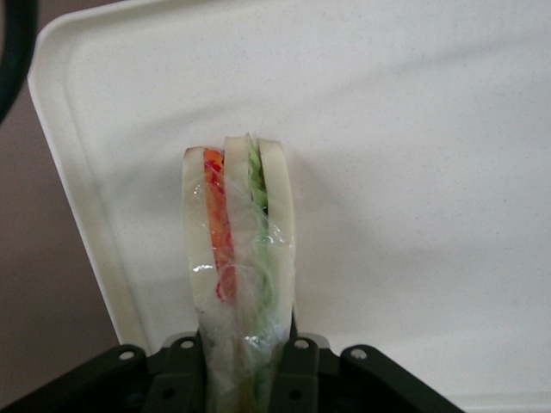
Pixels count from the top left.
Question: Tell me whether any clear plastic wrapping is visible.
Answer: Yes, there is.

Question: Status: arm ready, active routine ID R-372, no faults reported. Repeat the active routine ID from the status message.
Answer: R-372

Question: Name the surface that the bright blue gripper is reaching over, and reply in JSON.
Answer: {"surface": "white tray", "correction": "the gripper is black, not bright blue"}

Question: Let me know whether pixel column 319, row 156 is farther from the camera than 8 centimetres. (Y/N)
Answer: Y

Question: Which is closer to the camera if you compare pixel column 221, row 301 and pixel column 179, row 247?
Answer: pixel column 221, row 301

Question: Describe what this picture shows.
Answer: A black gripper holds a plastic-wrapped item with white, red and green layers, which looks like a sandwich, above a white tray on a brownish surface.

